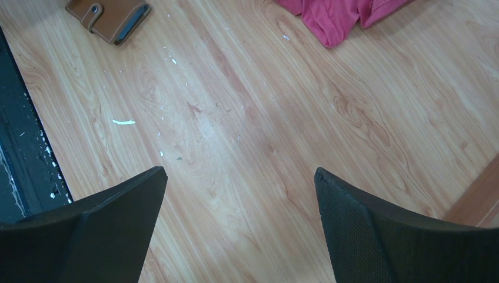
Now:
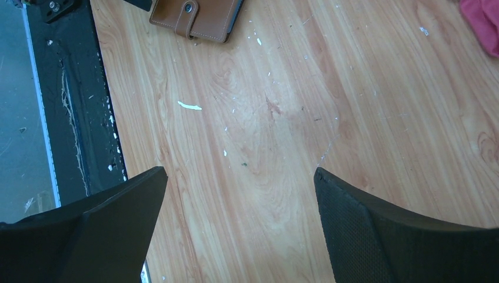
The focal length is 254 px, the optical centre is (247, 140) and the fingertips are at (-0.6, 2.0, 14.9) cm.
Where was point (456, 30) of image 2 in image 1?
[304, 34]
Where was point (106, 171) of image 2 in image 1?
[49, 200]
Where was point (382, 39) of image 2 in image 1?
[261, 46]
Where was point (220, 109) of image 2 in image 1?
[152, 119]
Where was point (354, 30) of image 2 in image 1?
[242, 43]
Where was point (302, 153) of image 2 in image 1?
[223, 138]
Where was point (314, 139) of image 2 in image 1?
[229, 125]
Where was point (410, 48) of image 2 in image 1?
[280, 50]
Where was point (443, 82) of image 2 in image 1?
[305, 68]
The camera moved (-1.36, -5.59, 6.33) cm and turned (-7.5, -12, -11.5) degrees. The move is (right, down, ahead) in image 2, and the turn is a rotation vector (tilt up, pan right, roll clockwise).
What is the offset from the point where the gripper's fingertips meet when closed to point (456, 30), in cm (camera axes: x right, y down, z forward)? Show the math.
In image 1: (304, 34)
Lens distortion: small
Without the rotation = (304, 34) rotated by (7.5, 12, 11.5) degrees = (397, 3)
Parallax in x = 397 − 456 = -59 px
Pixels from centre = 397 − 247 = 150 px
Depth = (focal length × move right − pixels from centre × move ahead) ÷ parallax = (254 × (-1.36) − 150 × 6.33) ÷ (-59) = (-345.44 − 949.5) ÷ (-59) = -1294.94 ÷ (-59) = 21.9 cm
Right of the camera ≈ 18.2 cm
Down from the camera ≈ -9.6 cm
Offset = (right, down, depth) − fingertips = (18.2, -9.6, 21.9) − (-0.6, 2.0, 14.9) = (18.8, -11.6, 7.0) cm
Between the fingers? no
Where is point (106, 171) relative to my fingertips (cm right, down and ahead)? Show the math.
In image 1: (49, 200)
Lens distortion: small
Without the rotation = (49, 200) rotated by (7.5, 12, 11.5) degrees = (121, 131)
Parallax in y = 131 − 171 = -40 px
Pixels from centre = 131 − 140 = -9 px
Depth = (focal length × move down − pixels from centre × move ahead) ÷ parallax = (254 × (-5.59) − (-9) × 6.33) ÷ (-40) = (-1419.86 − (-56.97)) ÷ (-40) = -1362.89 ÷ (-40) = 34.1 cm
Right of the camera ≈ -19.1 cm
Down from the camera ≈ 4.3 cm
Offset = (right, down, depth) − fingertips = (-19.1, 4.3, 34.1) − (-0.6, 2.0, 14.9) = (-18.5, 2.3, 19.2) cm
Between the fingers? no
